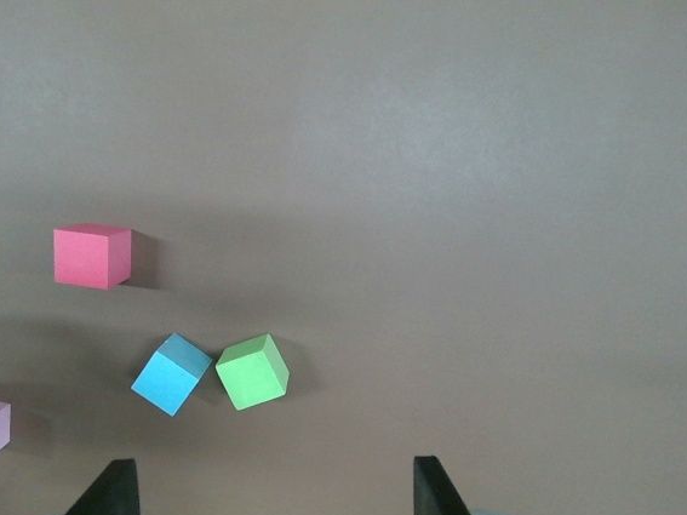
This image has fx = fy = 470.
Input: What lateral offset do the fingertips have to make up to be aligned with the green cube located at x=252, y=370 in centimetres? No need to be exact.
Output: left: 5
Input: Where does the light blue cube located at x=177, y=366 sit, left or right, with respect to the gripper?
Output: left
Input: Ignoring left-right and up-down, how far ahead of the fingers along the gripper's axis is the light blue cube located at x=177, y=366 in centimetres? No need to be exact. Digits only.
Output: 36
